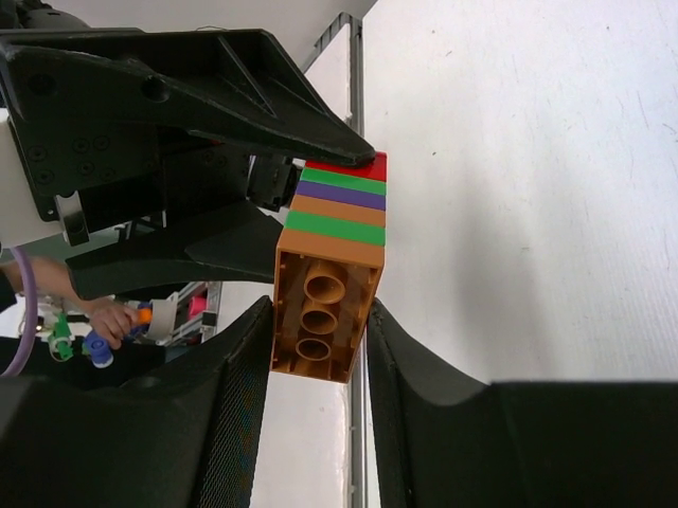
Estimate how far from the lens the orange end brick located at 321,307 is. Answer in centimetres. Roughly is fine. I'd say 14 cm.
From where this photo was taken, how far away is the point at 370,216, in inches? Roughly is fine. Roughly 5 in.
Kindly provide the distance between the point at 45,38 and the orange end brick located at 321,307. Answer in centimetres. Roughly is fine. Roughly 13 cm.
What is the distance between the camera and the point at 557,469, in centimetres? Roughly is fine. Looks like 3 cm.
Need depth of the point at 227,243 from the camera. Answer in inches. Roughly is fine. That's 8 in.
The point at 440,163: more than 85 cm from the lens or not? No
